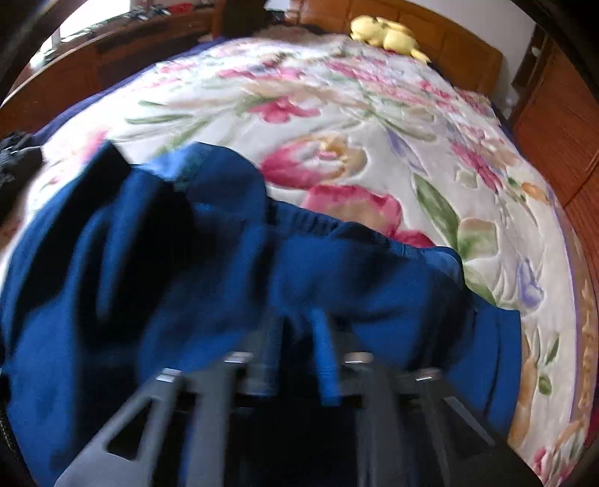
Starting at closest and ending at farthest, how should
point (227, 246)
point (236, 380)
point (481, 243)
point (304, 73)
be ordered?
point (236, 380) → point (227, 246) → point (481, 243) → point (304, 73)

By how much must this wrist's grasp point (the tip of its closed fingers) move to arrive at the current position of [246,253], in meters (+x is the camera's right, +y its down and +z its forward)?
(-0.030, -0.039, 0.002)

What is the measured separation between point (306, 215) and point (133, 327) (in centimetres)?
13.4

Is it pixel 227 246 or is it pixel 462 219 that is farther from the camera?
pixel 462 219

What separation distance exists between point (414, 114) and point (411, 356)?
1.487 ft

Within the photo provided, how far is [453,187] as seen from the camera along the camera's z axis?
0.800 ft

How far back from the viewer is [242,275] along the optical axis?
12.3cm

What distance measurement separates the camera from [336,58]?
619mm

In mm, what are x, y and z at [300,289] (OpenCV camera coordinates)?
(2, 17, 122)

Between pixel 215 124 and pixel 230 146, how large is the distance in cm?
6.6

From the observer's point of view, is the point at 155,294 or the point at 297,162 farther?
the point at 297,162

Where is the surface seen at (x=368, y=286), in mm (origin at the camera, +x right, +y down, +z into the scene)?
(39, 16, 122)

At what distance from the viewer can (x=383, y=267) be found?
0.128 metres

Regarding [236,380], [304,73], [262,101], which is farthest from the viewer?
[304,73]

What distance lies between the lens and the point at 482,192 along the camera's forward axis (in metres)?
0.255

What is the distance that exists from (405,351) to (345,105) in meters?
0.377

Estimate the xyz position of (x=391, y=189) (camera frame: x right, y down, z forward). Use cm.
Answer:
(9.9, -7.0, 22.1)

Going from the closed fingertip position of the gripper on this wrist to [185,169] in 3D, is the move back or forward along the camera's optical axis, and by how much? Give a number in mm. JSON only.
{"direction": "forward", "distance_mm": 29}

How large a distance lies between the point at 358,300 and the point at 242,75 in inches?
20.25

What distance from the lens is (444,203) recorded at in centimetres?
22.5

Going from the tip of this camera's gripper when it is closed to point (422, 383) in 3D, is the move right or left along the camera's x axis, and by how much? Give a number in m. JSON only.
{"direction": "right", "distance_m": 0.039}

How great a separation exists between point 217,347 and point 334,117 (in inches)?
12.74

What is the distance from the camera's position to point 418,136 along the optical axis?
297 mm

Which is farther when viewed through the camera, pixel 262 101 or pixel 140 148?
pixel 262 101

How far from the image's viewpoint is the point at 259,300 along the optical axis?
120 mm

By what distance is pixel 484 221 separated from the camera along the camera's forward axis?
22.2cm

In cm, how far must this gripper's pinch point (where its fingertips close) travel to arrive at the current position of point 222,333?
4.3
